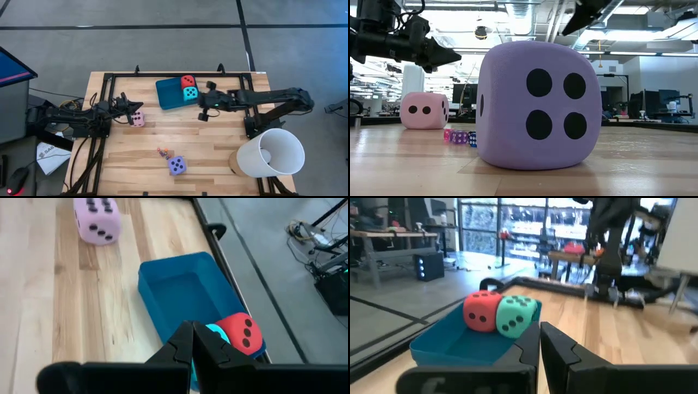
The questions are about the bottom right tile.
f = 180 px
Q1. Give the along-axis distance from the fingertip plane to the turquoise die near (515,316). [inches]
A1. about 9.8 inches

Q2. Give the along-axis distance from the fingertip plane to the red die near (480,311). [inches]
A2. about 10.4 inches

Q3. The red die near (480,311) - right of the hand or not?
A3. no

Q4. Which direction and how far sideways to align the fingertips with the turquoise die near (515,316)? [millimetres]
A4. 32 millimetres to the left

